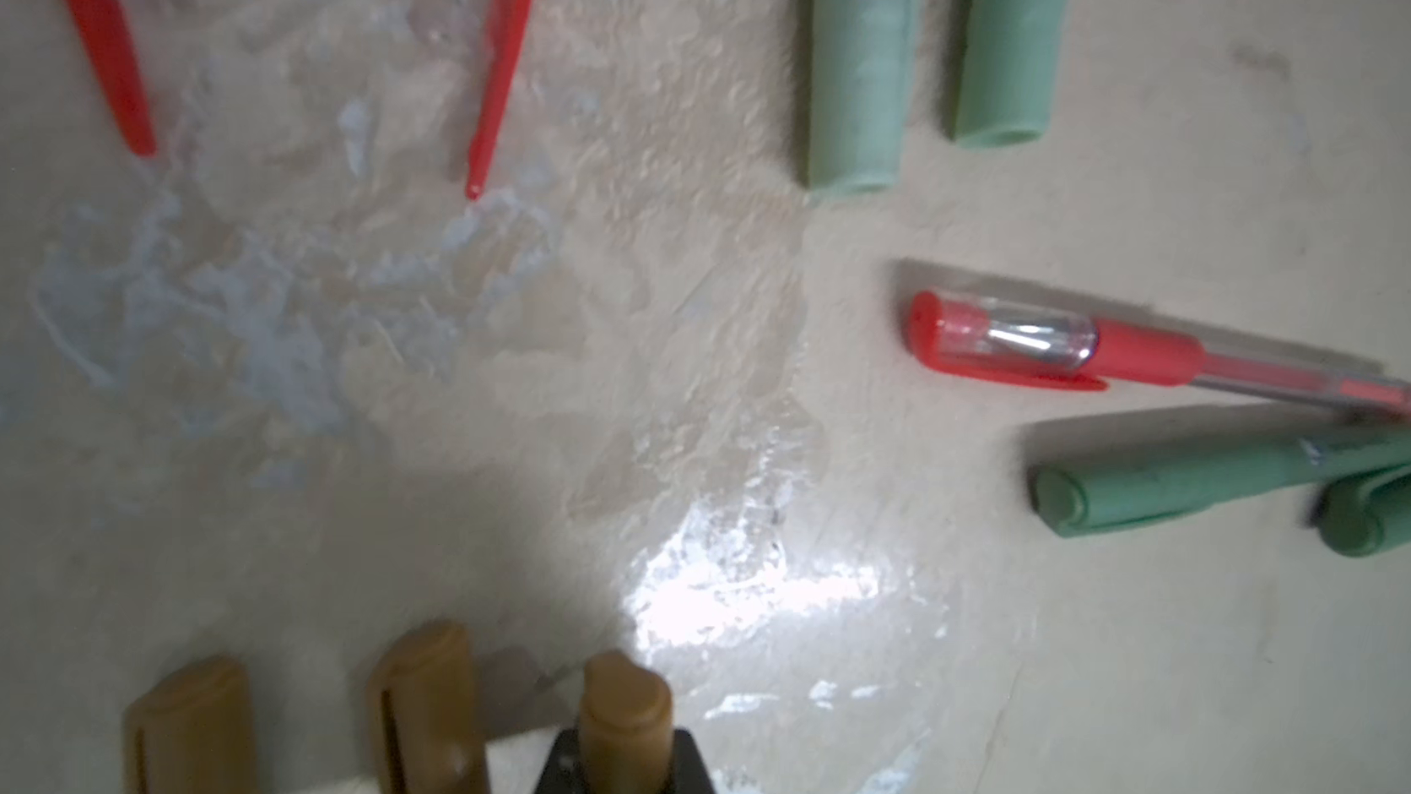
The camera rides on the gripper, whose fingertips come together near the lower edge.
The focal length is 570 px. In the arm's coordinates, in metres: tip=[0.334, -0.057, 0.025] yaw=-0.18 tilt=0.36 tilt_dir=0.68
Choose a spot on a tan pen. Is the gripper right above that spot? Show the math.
Tan pen: pixel (627, 708)
Spot straight below the gripper: (621, 768)
Error right in the image ~ -0.003 m
Error up in the image ~ 0.020 m
Image right, in the arm's axes = (cos(yaw), sin(yaw)) = (cos(-0.18), sin(-0.18)) = (0.984, -0.179)
Image up, in the arm's axes = (-sin(yaw), cos(yaw)) = (0.179, 0.984)
Move = error right * image right + error up * image up = -0.003 * (0.984, -0.179) + 0.020 * (0.179, 0.984) = (0.001, 0.020) m
New position = tip + move = (0.334, -0.057) + (0.001, 0.020) = (0.335, -0.037) m
Distance to move = sqrt(0.001**2 + 0.020**2) = 0.02002 m
Lined up (within 0.02 m)? 0.02002 >= 0.02, so no
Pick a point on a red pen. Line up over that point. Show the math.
Red pen: pixel (987, 339)
Spot straight below the gripper: (621, 768)
Error right in the image ~ 0.068 m
Error up in the image ~ 0.065 m
Image right, in the arm's axes = (cos(yaw), sin(yaw)) = (cos(-0.18), sin(-0.18)) = (0.984, -0.179)
Image up, in the arm's axes = (-sin(yaw), cos(yaw)) = (0.179, 0.984)
Move = error right * image right + error up * image up = 0.068 * (0.984, -0.179) + 0.065 * (0.179, 0.984) = (0.079, 0.052) m
New position = tip + move = (0.334, -0.057) + (0.079, 0.052) = (0.413, -0.005) m
Distance to move = sqrt(0.079**2 + 0.052**2) = 0.095 m
Lined up before the move (within 0.02 m)? 0.095 >= 0.02, so no
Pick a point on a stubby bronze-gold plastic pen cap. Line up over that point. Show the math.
Stubby bronze-gold plastic pen cap: pixel (188, 726)
Spot straight below the gripper: (621, 768)
Error right in the image ~ -0.061 m
Error up in the image ~ 0.017 m
Image right, in the arm's axes = (cos(yaw), sin(yaw)) = (cos(-0.18), sin(-0.18)) = (0.984, -0.179)
Image up, in the arm's axes = (-sin(yaw), cos(yaw)) = (0.179, 0.984)
Move = error right * image right + error up * image up = -0.061 * (0.984, -0.179) + 0.017 * (0.179, 0.984) = (-0.057, 0.028) m
New position = tip + move = (0.334, -0.057) + (-0.057, 0.028) = (0.277, -0.029) m
Distance to move = sqrt((-0.057)**2 + 0.028**2) = 0.064 m
Lined up before the move (within 0.02 m)? 0.064 >= 0.02, so no
